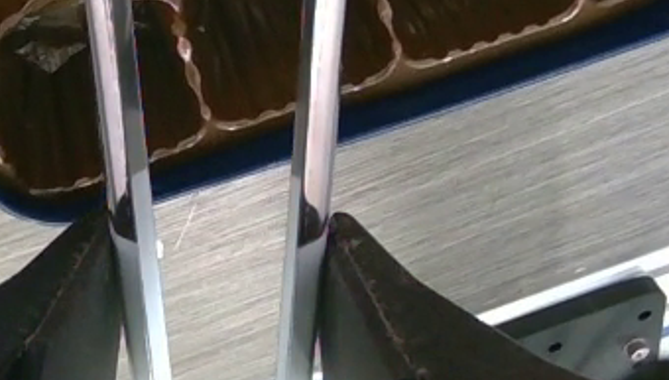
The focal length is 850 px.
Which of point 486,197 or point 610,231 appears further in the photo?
point 610,231

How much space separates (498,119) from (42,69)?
0.150m

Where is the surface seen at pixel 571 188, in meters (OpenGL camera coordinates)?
(0.085, 0.001, -0.321)

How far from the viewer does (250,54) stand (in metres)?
0.189

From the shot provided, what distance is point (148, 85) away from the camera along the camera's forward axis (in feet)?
0.607

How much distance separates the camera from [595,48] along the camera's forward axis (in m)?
0.194

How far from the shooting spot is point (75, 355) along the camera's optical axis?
98 mm

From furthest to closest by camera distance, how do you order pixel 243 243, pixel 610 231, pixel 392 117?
pixel 610 231 > pixel 243 243 > pixel 392 117

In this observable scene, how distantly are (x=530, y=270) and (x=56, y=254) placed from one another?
26.2cm

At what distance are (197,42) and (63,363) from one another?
10.0 cm

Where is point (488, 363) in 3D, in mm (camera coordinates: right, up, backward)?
(14, -16, -84)

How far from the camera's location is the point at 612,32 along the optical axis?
195 millimetres

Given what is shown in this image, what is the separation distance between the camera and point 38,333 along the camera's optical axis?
0.287ft

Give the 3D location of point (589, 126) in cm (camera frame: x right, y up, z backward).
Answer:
(8.6, 2.2, -30.1)

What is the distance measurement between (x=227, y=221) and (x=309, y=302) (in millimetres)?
148

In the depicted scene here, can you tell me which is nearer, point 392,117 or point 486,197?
point 392,117

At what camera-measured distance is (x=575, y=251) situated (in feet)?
1.147

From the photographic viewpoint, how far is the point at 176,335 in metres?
0.311

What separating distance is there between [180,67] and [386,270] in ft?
0.288

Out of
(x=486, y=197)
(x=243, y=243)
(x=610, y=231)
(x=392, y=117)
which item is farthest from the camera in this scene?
(x=610, y=231)

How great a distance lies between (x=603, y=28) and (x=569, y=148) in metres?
0.114

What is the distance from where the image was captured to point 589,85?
287 millimetres

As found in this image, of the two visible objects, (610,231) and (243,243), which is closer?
(243,243)
